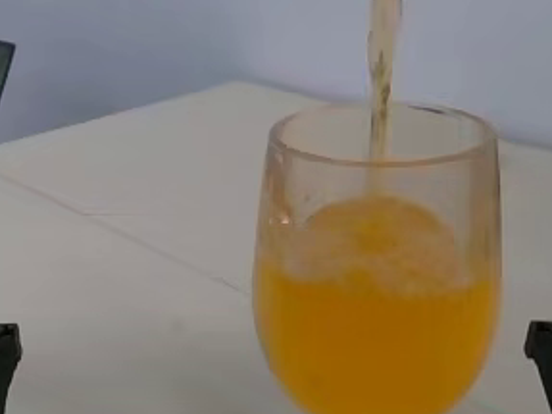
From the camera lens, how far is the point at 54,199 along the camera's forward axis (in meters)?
0.606

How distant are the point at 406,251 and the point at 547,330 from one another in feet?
0.268

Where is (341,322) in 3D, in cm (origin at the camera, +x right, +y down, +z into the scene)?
(1.6, 2.9, 18.9)

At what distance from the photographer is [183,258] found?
0.499 m

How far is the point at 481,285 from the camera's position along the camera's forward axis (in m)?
0.197

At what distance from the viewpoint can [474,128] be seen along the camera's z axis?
8.44 inches

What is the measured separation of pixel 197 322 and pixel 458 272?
25.5cm

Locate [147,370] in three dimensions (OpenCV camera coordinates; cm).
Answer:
(-6.7, 8.5, 38.1)

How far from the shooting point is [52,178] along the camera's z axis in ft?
2.126

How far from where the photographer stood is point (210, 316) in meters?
0.430

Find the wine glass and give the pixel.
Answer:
(372,376)

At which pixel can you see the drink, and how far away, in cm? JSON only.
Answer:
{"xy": [376, 318], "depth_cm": 18.6}

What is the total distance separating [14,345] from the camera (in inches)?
3.77

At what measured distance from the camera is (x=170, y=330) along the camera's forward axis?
0.417 meters
